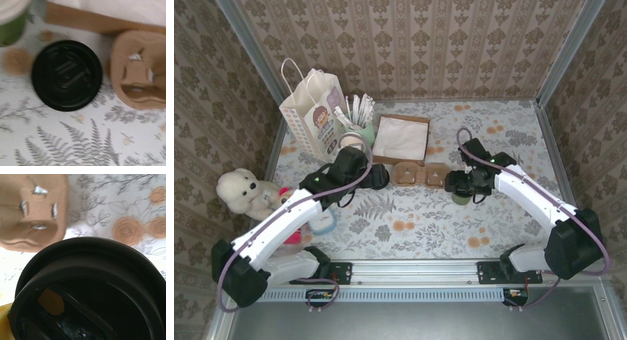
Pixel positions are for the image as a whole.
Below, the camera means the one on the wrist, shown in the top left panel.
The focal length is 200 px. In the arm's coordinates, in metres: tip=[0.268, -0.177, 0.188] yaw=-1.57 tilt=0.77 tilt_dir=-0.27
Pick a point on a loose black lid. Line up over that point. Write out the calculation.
Loose black lid: pixel (66, 76)
Spot straight below the gripper: (49, 129)
Error right in the image ≈ 0.019 m
Error up in the image ≈ 0.067 m
Image right, in the arm's axes = (cos(yaw), sin(yaw)) = (cos(-1.57), sin(-1.57)) = (0.001, -1.000)
Image up, in the arm's axes = (-sin(yaw), cos(yaw)) = (1.000, 0.001)
Move = error right · image right + error up · image up = 0.019 · (0.001, -1.000) + 0.067 · (1.000, 0.001) = (0.067, -0.019) m
Target = tip + move = (0.268, -0.177) + (0.067, -0.019) = (0.335, -0.196) m
Length of the move = √(0.067² + (-0.019)²) = 0.070 m
Lined up before the move (within 0.02 m)? 0.070 ≥ 0.02, so no
